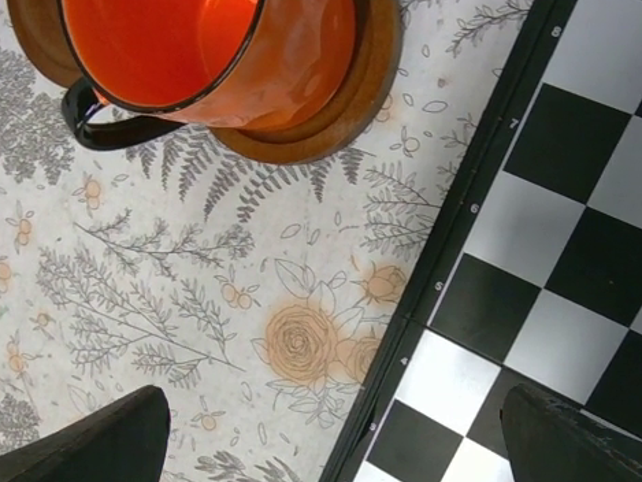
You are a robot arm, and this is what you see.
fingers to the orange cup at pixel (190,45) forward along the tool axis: 19.1 centimetres
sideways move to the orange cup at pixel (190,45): left: 6.7 centimetres
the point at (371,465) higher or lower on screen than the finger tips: lower
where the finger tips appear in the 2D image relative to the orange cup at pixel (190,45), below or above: below
